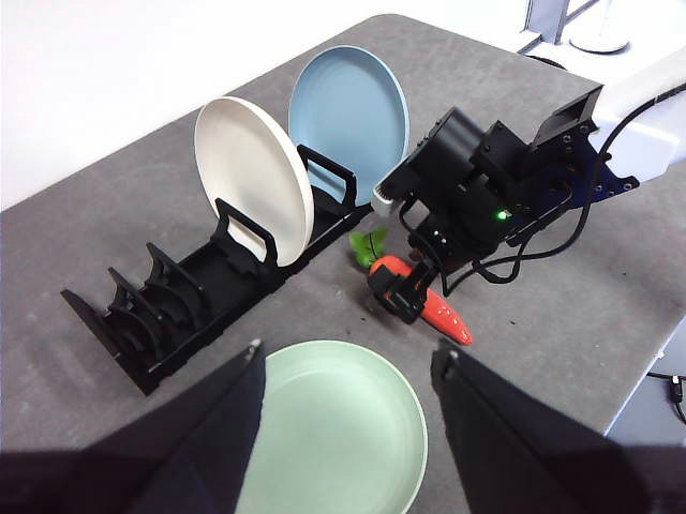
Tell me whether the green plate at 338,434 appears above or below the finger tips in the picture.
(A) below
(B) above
(A)
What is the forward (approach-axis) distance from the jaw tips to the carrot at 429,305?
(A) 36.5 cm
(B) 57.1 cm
(A)
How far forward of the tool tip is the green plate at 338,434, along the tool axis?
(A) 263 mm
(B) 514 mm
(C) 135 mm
(A)
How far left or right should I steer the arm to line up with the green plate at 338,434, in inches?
left 0.5 in
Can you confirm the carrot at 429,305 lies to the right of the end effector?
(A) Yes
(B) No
(A)
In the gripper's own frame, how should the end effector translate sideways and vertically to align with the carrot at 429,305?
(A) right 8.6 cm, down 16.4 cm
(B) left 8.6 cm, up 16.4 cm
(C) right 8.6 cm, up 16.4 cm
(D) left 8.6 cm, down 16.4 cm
(A)
